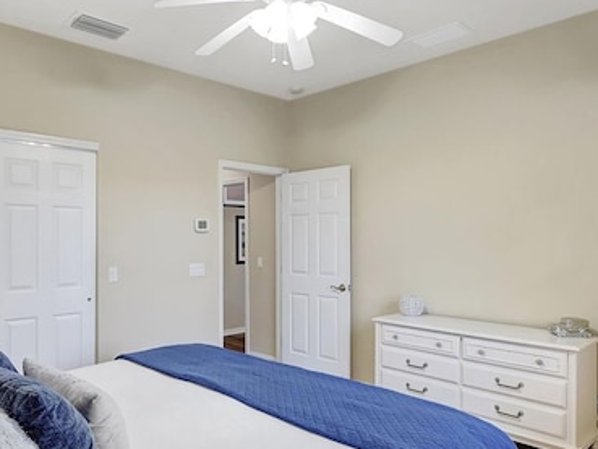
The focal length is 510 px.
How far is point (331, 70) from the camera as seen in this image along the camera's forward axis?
440cm

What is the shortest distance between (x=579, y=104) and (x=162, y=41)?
9.29 ft

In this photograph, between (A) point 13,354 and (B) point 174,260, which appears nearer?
(A) point 13,354

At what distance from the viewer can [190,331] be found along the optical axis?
14.2 feet

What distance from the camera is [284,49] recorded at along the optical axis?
395 centimetres

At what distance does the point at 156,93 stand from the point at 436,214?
2.47 m

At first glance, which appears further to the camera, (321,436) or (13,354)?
(13,354)

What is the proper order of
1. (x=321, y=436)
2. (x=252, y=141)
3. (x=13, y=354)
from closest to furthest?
(x=321, y=436)
(x=13, y=354)
(x=252, y=141)

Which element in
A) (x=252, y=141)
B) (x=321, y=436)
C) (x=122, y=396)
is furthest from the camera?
(x=252, y=141)

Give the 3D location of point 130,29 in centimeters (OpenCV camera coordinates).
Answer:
(-116, -132, 341)

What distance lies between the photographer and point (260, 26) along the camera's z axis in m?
2.52

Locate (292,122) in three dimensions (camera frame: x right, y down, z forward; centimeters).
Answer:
(-9, -104, 525)

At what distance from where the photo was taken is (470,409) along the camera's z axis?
3454mm

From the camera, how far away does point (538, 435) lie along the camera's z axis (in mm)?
3201

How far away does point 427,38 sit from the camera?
3744 mm

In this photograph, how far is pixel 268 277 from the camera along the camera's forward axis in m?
5.41

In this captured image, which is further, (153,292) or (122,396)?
(153,292)

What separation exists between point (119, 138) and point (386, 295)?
8.42 feet

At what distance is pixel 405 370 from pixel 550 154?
70.2 inches

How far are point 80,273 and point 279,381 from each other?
2038 mm

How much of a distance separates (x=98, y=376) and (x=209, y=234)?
7.51 feet

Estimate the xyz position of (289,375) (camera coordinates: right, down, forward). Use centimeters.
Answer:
(-5, 72, 239)

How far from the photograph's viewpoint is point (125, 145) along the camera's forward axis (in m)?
3.90
